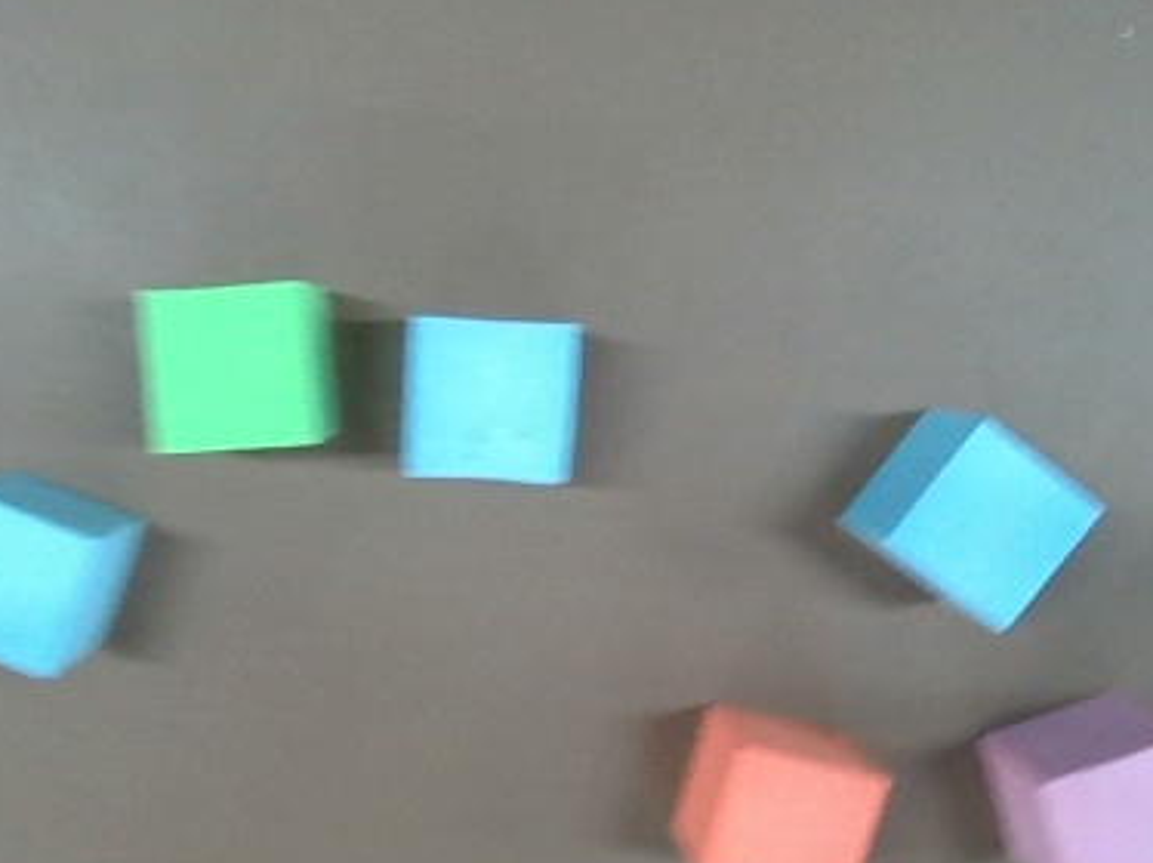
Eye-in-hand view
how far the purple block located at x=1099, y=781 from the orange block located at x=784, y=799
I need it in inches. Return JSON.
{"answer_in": 5.0}
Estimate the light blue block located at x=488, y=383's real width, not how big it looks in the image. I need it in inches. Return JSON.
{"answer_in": 2.5}
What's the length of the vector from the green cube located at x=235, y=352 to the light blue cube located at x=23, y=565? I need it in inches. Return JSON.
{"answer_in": 4.6}
